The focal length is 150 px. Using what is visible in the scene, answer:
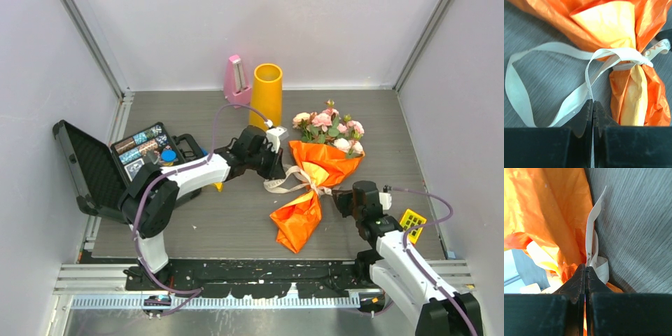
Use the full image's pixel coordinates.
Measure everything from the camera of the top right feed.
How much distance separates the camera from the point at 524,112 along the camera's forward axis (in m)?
0.207

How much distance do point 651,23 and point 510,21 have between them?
19.1 cm

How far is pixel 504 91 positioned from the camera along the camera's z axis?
0.649 feet

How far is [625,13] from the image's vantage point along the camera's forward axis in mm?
190

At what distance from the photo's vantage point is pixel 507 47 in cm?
19.9

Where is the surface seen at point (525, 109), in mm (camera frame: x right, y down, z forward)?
(-85, 35, 208)

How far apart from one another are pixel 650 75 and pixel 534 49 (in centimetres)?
16.7

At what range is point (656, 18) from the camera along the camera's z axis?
20.7 centimetres

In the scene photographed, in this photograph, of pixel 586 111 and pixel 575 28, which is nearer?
pixel 586 111

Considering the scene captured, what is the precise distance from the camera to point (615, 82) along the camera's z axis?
24.0cm

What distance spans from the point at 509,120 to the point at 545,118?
0.046 m

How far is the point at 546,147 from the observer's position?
0.032m

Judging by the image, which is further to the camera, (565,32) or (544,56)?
(544,56)

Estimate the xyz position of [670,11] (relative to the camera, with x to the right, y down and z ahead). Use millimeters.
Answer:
(183, -161, 325)

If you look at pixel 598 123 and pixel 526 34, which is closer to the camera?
pixel 598 123

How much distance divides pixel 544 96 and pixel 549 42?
0.255ft

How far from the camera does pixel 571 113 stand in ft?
0.766

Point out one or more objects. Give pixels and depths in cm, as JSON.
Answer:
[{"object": "ribbon", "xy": [562, 49], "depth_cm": 22.6}, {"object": "orange paper", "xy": [656, 101], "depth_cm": 22.7}]
